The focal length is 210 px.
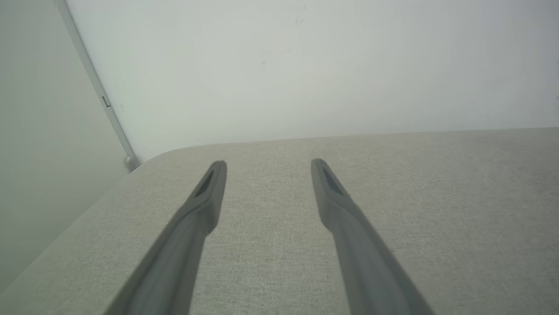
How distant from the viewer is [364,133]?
2.239ft

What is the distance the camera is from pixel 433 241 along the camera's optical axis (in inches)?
8.91

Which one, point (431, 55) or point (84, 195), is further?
point (84, 195)

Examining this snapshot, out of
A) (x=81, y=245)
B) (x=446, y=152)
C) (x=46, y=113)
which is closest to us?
(x=81, y=245)

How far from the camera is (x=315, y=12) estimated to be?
541 mm

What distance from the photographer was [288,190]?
330 mm

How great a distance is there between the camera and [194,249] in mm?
71

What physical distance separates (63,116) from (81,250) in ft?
1.71

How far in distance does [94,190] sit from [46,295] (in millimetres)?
563

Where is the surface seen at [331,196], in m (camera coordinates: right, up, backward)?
(0.020, -0.017, -0.081)

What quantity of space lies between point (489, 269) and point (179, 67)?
2.552ft

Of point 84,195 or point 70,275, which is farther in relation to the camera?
point 84,195

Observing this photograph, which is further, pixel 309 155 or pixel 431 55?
pixel 431 55

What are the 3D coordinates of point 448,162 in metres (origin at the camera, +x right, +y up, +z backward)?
(0.277, -0.019, -0.341)

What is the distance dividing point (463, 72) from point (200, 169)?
0.72 meters

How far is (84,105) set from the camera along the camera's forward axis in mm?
650

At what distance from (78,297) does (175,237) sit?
0.28 m

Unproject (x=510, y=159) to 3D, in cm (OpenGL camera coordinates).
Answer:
(37.8, -1.3, -33.1)

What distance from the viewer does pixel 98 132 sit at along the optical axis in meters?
0.70

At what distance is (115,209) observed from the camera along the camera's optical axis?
35.2cm

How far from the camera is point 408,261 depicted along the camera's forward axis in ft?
0.70

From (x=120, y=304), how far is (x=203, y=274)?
0.21 metres

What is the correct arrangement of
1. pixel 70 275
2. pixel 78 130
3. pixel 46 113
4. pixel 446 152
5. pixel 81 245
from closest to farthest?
pixel 70 275
pixel 81 245
pixel 446 152
pixel 46 113
pixel 78 130
